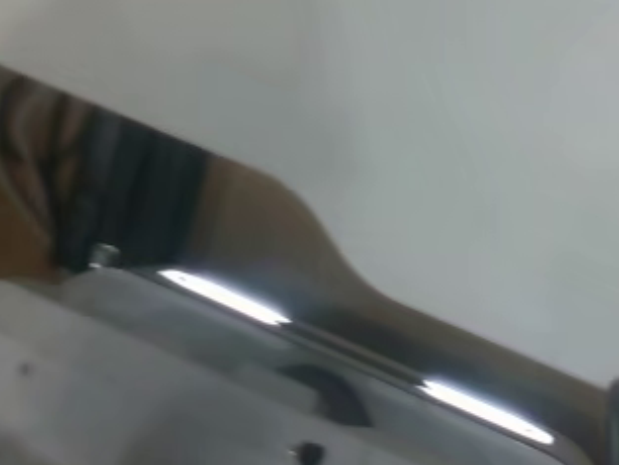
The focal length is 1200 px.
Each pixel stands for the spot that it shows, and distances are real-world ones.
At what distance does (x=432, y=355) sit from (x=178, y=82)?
0.793 m

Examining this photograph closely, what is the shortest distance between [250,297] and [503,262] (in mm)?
774

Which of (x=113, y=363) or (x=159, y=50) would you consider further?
(x=113, y=363)

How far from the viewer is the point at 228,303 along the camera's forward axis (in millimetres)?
1142

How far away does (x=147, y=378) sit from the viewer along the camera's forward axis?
0.901 m

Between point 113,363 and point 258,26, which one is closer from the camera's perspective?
point 258,26

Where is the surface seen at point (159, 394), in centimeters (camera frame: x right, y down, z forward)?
(-10.9, 11.8, 89.7)

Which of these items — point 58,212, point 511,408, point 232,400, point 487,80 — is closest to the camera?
point 487,80

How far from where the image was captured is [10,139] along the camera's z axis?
152.6cm

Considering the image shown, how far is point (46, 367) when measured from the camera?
2.997 feet

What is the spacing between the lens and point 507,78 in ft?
1.422

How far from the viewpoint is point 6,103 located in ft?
5.013

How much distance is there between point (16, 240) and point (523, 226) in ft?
3.837

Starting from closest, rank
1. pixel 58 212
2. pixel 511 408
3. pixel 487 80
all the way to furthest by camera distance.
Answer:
1. pixel 487 80
2. pixel 511 408
3. pixel 58 212

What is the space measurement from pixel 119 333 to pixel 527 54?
53.9 centimetres

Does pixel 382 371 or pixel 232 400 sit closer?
pixel 232 400

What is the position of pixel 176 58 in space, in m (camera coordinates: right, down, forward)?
(-0.052, -0.068, 0.471)

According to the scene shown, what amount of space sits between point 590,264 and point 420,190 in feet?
0.222

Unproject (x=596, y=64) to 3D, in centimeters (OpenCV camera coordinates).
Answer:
(10.3, -6.0, 42.4)

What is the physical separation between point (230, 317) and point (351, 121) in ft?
2.164

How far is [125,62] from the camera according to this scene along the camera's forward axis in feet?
1.564

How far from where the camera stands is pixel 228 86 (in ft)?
1.526

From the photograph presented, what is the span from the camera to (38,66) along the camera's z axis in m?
0.487
